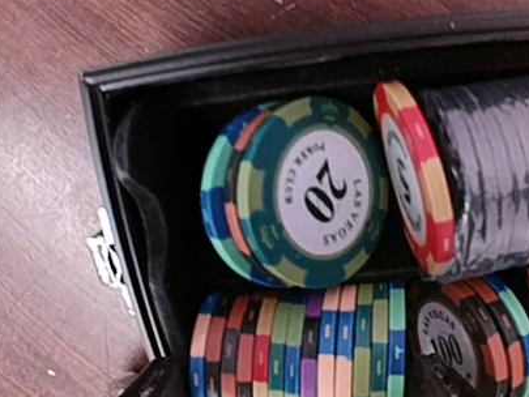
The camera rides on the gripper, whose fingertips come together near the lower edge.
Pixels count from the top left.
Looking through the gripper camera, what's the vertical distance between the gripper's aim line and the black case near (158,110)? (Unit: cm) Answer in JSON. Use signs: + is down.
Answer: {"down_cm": -5.7}
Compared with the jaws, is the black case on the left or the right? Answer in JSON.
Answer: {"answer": "left"}
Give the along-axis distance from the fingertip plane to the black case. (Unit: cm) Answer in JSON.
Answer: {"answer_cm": 2.2}
